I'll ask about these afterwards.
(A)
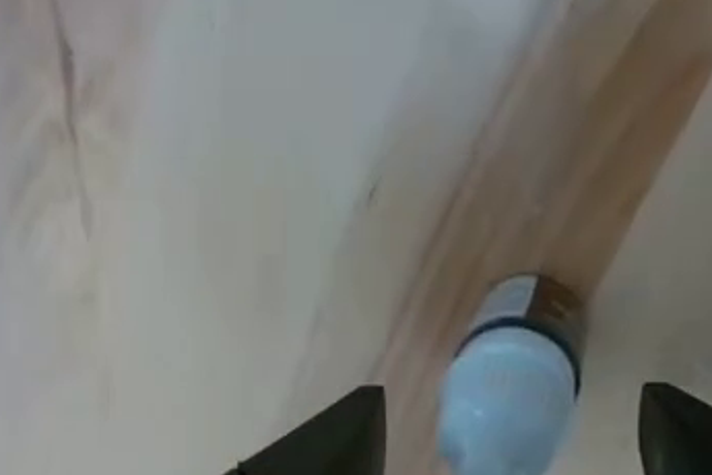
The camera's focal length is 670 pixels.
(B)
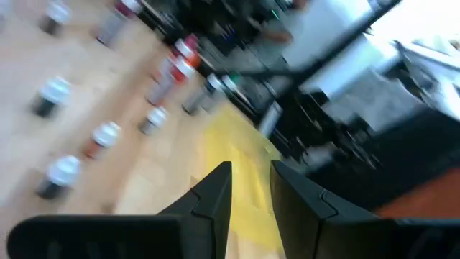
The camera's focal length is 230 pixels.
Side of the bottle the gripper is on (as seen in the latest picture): right
